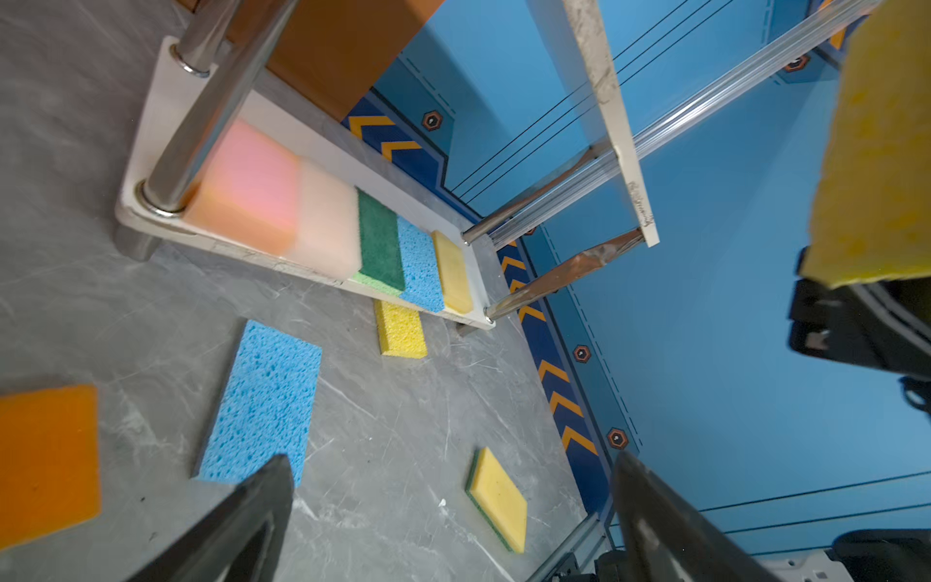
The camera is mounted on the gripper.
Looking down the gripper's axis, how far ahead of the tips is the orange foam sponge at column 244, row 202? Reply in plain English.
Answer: 7.4in ahead.
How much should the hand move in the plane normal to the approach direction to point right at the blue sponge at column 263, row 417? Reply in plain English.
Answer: The alignment correction needed for the blue sponge at column 263, row 417 in the gripper frame is 6.2in to the left and 5.0in down.
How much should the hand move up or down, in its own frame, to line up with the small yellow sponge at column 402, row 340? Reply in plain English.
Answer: The up/down move of the end effector in its own frame that lines it up with the small yellow sponge at column 402, row 340 is 6.9in down.
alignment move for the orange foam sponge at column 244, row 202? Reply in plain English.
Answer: 6.1in to the left and 1.2in up should do it.
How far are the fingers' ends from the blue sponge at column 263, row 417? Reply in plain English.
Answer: The blue sponge at column 263, row 417 is 9.6in away.
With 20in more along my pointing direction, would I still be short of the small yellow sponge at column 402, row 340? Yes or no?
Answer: no
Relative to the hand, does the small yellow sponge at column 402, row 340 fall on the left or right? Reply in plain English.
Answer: Hmm, left.
